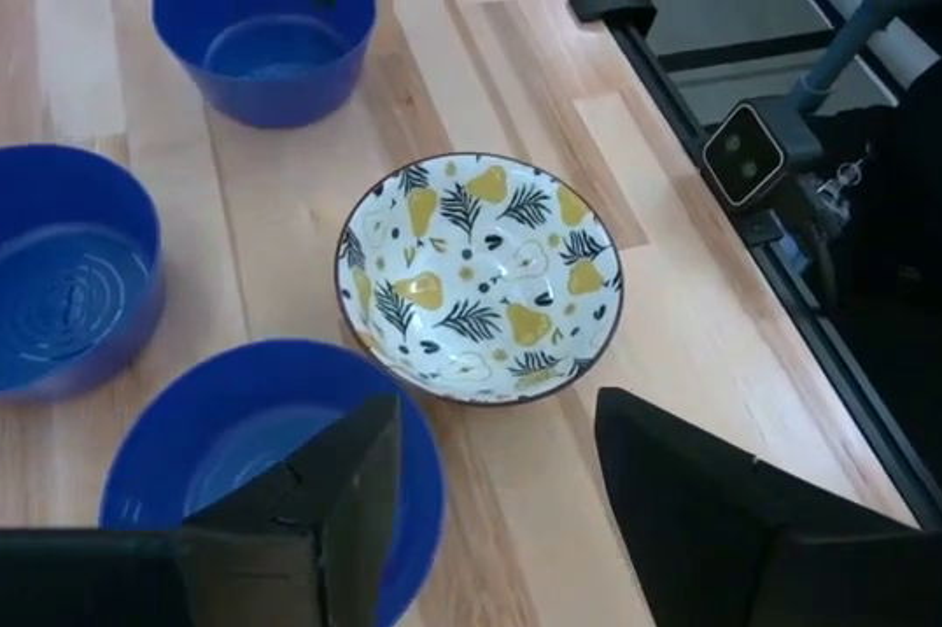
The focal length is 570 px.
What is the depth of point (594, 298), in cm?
24.7
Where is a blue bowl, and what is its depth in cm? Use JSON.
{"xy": [25, 277], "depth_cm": 27.4}
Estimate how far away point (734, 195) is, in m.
0.32
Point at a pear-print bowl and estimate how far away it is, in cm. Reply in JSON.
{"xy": [480, 272], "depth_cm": 28.8}
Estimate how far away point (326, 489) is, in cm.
6.6
